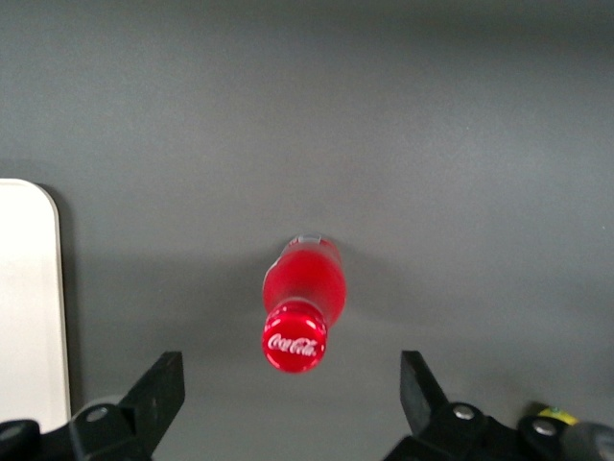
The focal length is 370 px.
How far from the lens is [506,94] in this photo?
305 millimetres

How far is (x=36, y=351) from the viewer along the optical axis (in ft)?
1.069

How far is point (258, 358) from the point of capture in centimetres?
33.1

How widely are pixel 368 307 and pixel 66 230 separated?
27.1 centimetres

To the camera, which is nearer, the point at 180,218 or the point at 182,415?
the point at 180,218

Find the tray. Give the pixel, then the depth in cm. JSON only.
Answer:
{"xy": [29, 299], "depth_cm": 32.0}

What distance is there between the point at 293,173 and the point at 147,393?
0.736 ft

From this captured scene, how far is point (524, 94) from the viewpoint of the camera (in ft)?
1.002

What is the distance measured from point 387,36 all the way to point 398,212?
0.144 m

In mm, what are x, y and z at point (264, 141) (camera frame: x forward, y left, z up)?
(309, 39, 75)

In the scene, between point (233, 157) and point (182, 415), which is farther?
point (182, 415)

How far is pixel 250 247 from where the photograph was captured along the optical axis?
319mm

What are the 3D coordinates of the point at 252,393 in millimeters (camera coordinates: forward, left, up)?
(335, 53, -148)

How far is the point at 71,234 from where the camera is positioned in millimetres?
318

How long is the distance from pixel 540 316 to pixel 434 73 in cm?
23.1

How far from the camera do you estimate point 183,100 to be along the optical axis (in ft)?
1.001

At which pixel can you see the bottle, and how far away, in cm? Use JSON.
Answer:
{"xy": [299, 303], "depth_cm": 16.4}

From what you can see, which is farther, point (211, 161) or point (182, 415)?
point (182, 415)

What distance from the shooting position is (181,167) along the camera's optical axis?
31.1cm
